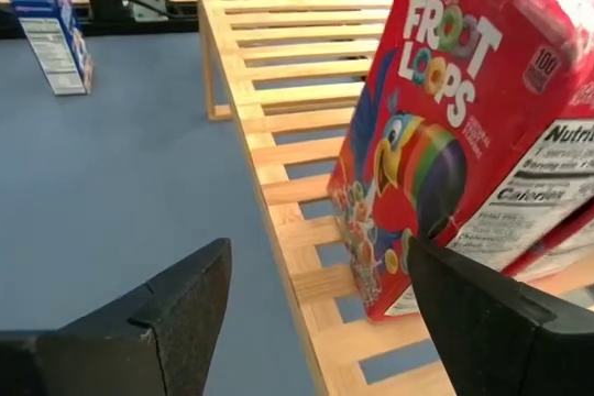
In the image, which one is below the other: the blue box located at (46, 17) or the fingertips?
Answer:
the fingertips
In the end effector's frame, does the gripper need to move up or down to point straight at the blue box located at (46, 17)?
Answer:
up
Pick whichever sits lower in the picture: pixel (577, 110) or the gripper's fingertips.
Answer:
the gripper's fingertips
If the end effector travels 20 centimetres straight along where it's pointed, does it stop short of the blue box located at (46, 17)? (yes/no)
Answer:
yes
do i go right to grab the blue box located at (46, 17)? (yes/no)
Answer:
no
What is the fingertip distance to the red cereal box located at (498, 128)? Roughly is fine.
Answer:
~0.06 metres
